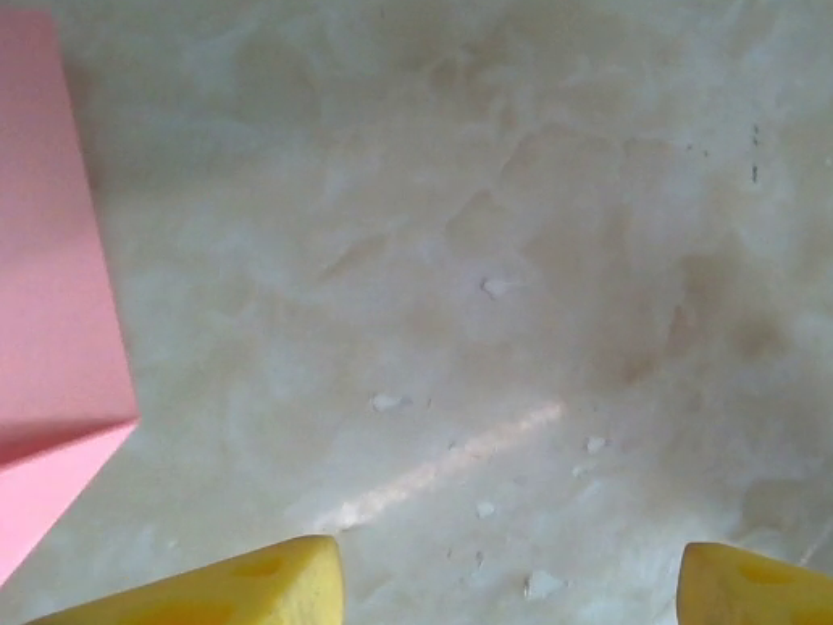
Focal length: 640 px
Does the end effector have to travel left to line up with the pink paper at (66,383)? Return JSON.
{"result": true}

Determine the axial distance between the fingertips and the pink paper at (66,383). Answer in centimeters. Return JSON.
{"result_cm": 7.3}

